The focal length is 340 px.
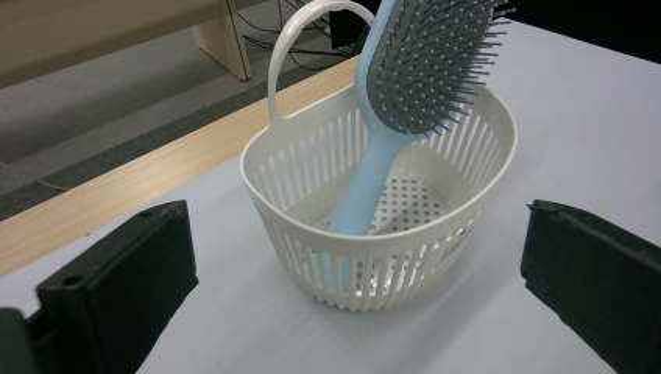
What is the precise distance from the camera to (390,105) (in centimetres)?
20.3

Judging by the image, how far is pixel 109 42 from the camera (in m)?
1.32

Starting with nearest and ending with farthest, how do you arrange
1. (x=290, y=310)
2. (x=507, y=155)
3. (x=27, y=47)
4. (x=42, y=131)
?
(x=507, y=155), (x=290, y=310), (x=27, y=47), (x=42, y=131)

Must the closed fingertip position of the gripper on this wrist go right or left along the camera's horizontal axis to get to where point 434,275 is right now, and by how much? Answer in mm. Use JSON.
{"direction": "right", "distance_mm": 56}

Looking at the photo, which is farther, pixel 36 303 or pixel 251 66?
pixel 251 66

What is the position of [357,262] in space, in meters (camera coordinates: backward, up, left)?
(-0.166, -0.037, -0.013)

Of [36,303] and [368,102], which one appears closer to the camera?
[368,102]

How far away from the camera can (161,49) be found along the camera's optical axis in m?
2.05

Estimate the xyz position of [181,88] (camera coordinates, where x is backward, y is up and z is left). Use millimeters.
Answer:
(-1745, 515, 773)

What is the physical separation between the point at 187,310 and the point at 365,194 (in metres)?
0.15

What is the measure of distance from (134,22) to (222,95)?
1.532 feet

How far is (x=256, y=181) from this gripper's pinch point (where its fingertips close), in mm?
105

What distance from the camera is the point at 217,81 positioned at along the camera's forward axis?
1.77 meters

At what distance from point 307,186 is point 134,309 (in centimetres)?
18.8

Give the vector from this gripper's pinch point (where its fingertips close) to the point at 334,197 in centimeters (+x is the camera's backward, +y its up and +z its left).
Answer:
(-16.4, -0.1, 0.7)

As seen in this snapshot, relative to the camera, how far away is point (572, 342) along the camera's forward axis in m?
0.21

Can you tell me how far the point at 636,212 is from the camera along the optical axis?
0.27 meters

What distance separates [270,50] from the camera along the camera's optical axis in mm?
1955

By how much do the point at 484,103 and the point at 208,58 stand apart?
2024 mm

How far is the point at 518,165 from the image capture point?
31.2 cm

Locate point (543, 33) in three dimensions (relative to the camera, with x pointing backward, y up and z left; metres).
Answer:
(-0.482, 0.221, -0.305)

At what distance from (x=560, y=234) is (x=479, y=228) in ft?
0.67

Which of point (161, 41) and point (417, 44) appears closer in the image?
point (417, 44)

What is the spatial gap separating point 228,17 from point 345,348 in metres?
1.62

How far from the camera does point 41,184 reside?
1.31 metres

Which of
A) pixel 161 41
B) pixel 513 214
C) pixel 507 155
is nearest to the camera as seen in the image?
pixel 507 155

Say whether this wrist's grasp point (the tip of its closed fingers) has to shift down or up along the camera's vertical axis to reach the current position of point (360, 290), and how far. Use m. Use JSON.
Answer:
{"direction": "down", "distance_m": 0.052}
